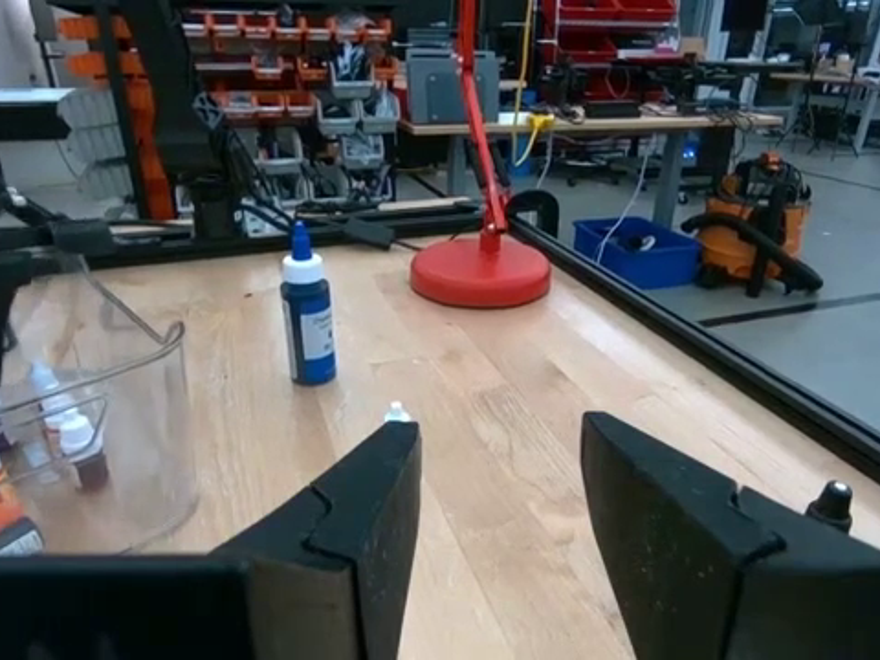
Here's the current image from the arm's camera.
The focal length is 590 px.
1. Could you tell me whether the blue bottle seen at 305,285 would fit into a gap 2 cm wide?
(A) Yes
(B) No
B
2. Can u tell how long the blue bottle seen at 305,285 is
(A) 29 cm
(B) 8 cm
(C) 12 cm
(D) 19 cm
C
3. What's the distance to the blue bottle seen at 305,285 from the camera position?
(A) 20 cm
(B) 42 cm
B
